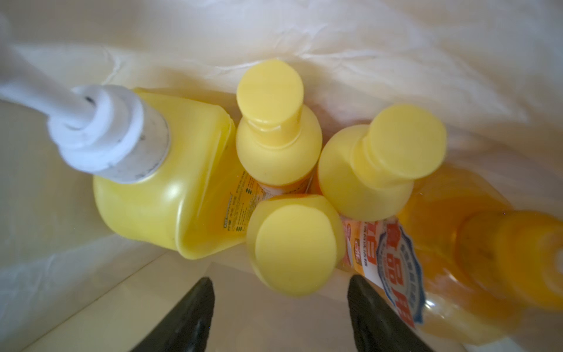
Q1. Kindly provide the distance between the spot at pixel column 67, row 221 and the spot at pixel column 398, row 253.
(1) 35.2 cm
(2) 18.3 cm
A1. 2

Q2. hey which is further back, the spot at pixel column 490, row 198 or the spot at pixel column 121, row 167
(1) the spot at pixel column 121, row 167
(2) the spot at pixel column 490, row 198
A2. 2

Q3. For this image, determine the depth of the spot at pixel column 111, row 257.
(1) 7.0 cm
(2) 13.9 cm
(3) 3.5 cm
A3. 2

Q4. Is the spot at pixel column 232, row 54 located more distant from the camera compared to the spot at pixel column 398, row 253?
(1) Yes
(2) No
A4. 2

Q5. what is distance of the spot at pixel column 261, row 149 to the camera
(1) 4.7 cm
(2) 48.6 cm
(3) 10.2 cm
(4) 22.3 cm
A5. 3

